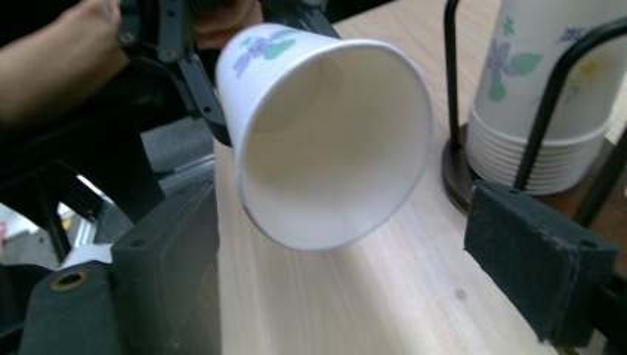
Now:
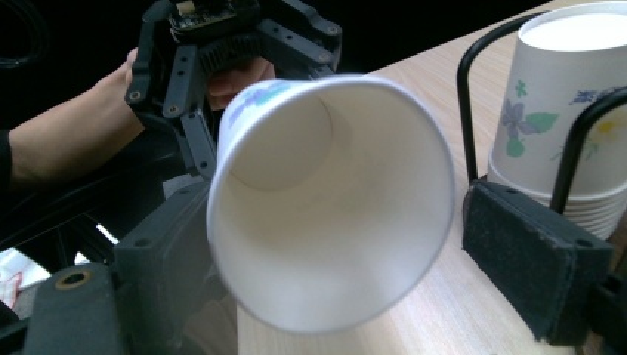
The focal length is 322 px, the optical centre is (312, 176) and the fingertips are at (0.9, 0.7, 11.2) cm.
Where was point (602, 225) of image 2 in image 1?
[574, 171]
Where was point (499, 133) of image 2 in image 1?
[482, 79]
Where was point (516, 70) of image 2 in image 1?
[506, 6]
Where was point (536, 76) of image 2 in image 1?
[525, 12]
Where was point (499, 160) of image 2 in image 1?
[480, 105]
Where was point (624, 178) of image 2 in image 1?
[600, 122]
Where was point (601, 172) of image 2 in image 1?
[577, 116]
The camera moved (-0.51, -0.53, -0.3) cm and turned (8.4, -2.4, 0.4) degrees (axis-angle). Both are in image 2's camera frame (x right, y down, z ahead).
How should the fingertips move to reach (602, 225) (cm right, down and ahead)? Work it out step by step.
Match in image 1: (574, 171)
Lens distortion: small
Corrected for the turn = (574, 171) rotated by (-8.4, 2.4, -0.4) degrees = (600, 217)
Disparity in y = 217 - 225 = -8 px, too small to triangulate
Depth by eye: about 18.2 cm
Right of the camera = (x - centre x) * depth / focal length = (602 - 312) * 18.2 / 322 = 16.4 cm
Down from the camera = (y - centre y) * depth / focal length = (225 - 176) * 18.2 / 322 = 2.8 cm
From the fingertips = (right, down, depth) - fingertips = (16.4, 2.8, 18.2) - (0.9, 0.7, 11.2) = (15.5, 2.1, 7.0) cm
Would the fingertips close on that exact spot? no
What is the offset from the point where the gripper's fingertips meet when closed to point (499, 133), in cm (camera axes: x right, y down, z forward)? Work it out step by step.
Match in image 1: (482, 79)
Lens distortion: small
Corrected for the turn = (482, 79) rotated by (-8.4, 2.4, -0.4) degrees = (493, 126)
Disparity in y = 126 - 133 = -7 px, too small to triangulate
Depth by eye: about 19.0 cm
Right of the camera = (x - centre x) * depth / focal length = (499 - 312) * 19.0 / 322 = 11.0 cm
Down from the camera = (y - centre y) * depth / focal length = (133 - 176) * 19.0 / 322 = -2.5 cm
From the fingertips = (right, down, depth) - fingertips = (11.0, -2.5, 19.0) - (0.9, 0.7, 11.2) = (10.1, -3.2, 7.8) cm
Would the fingertips close on that exact spot? no
